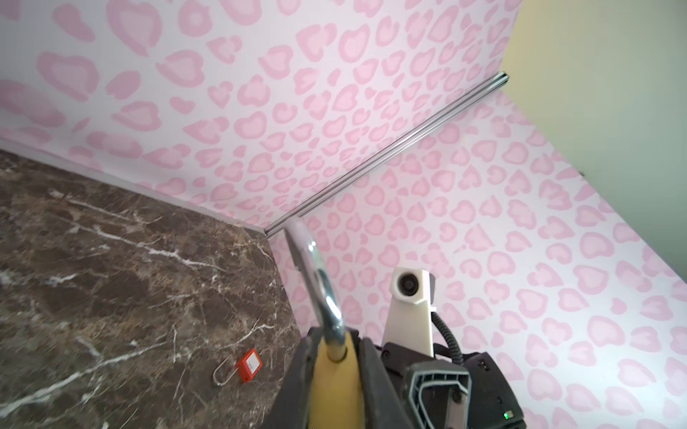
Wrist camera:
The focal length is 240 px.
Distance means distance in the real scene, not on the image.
How distant is the spot at (387,138) from the spot at (318,227)?

It comes to 0.378 metres.

How much farther than the spot at (396,402) is the spot at (553,196) from the camera?

The spot at (553,196) is 0.629 metres farther back.

Compute the depth of the spot at (79,266) in camera coordinates.

The depth is 0.330 metres.

Please give distance of the spot at (79,266) from the spot at (308,147).

It comes to 0.500 metres.

depth from camera for the spot at (308,147)

0.668 metres.

If I'm looking through this camera, how far away is the spot at (318,227)?

It's roughly 0.893 metres from the lens.

From this vantage point, how far off is the spot at (387,138)?

Depth: 0.813 metres.

